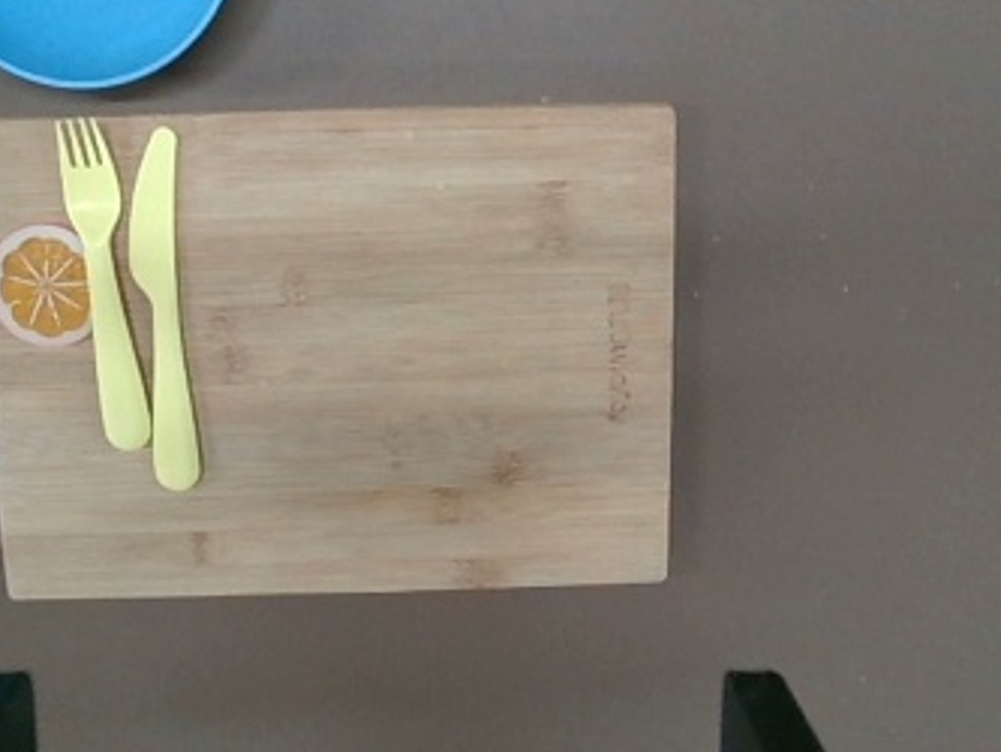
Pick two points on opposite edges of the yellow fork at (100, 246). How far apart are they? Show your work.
Real size ~ 15.8 cm
Edges: (79, 118), (135, 447)
Size in pixels = sqrt((135 - 79)**2 + (447 - 118)**2) = 334 px
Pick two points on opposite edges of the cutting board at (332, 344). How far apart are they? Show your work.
Real size ~ 23.7 cm
Edges: (328, 114), (338, 592)
Size in pixels = sqrt((338 - 328)**2 + (592 - 114)**2) = 478 px
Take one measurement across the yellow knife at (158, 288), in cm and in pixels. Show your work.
Real size ~ 16.6 cm
Edges: (148, 143), (174, 488)
Size in pixels = sqrt((174 - 148)**2 + (488 - 143)**2) = 346 px
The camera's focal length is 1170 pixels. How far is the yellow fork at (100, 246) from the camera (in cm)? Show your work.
Distance from the camera = focal length * real size / size in pixels = 1170 * 15.8 / 334 = 55.3 cm
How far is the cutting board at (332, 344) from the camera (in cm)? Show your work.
Distance from the camera = focal length * real size / size in pixels = 1170 * 23.7 / 478 = 58.0 cm
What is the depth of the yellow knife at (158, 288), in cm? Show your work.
Distance from the camera = focal length * real size / size in pixels = 1170 * 16.6 / 346 = 56.1 cm
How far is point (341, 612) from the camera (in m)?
0.594
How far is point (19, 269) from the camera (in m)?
0.544
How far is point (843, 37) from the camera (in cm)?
55.2
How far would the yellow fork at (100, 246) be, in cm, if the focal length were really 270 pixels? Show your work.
Distance from the camera = focal length * real size / size in pixels = 270 * 15.8 / 334 = 12.8 cm
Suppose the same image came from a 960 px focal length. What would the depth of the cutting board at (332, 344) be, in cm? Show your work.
Distance from the camera = focal length * real size / size in pixels = 960 * 23.7 / 478 = 47.6 cm
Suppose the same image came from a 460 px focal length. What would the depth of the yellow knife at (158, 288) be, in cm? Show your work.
Distance from the camera = focal length * real size / size in pixels = 460 * 16.6 / 346 = 22.1 cm
